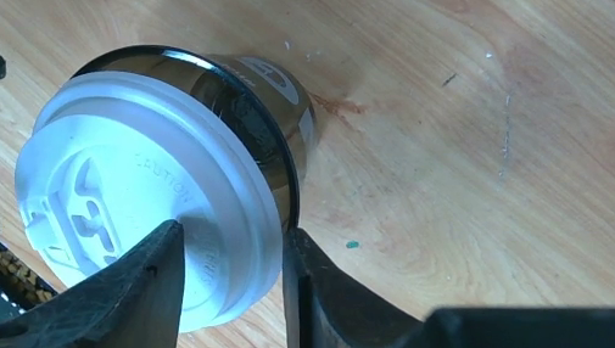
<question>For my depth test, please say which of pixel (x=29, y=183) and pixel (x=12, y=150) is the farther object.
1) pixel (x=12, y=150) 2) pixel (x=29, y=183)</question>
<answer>1) pixel (x=12, y=150)</answer>
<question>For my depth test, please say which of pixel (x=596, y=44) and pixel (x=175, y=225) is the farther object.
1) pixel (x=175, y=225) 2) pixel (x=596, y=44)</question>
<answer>2) pixel (x=596, y=44)</answer>
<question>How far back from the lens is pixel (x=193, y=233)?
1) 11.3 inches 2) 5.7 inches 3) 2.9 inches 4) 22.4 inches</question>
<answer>2) 5.7 inches</answer>
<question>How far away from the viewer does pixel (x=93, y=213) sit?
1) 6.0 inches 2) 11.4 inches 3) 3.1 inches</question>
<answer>1) 6.0 inches</answer>
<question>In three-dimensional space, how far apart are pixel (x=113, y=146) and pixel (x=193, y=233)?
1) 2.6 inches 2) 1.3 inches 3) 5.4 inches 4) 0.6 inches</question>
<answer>2) 1.3 inches</answer>
